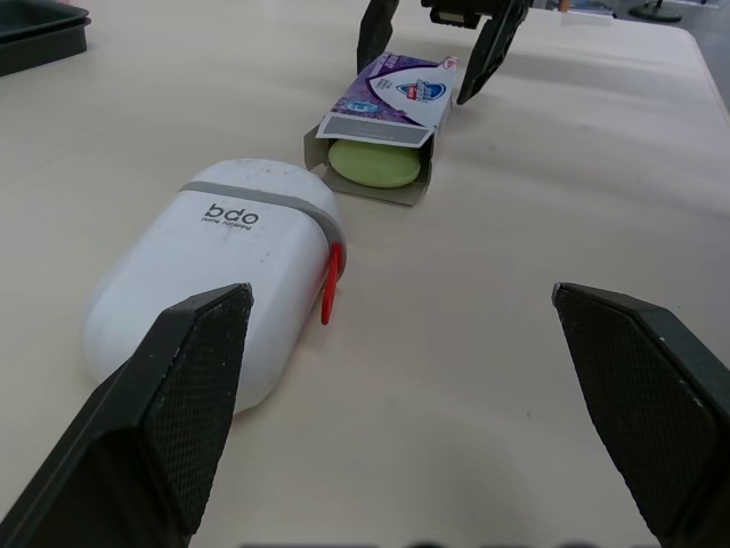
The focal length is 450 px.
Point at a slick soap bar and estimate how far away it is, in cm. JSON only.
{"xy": [374, 166], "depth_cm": 24.4}
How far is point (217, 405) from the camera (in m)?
0.080
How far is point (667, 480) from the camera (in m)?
0.066
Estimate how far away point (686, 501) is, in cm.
6.3
